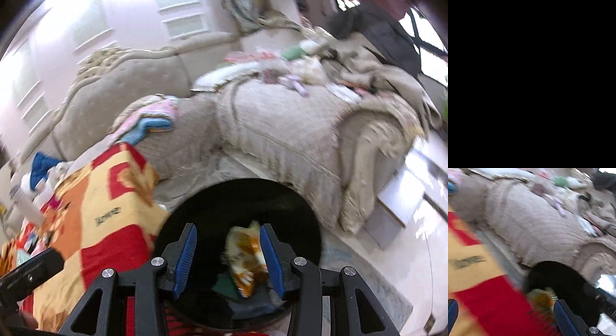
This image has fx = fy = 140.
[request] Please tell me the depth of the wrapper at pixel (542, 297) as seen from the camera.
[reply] ~39.1 cm.
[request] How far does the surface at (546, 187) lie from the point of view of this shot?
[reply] ~116.3 cm.
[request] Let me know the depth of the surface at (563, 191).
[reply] ~118.7 cm.
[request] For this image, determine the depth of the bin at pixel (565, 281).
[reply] ~38.0 cm.
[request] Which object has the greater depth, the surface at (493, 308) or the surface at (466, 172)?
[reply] The surface at (466, 172).
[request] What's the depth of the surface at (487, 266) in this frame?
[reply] ~24.0 cm.
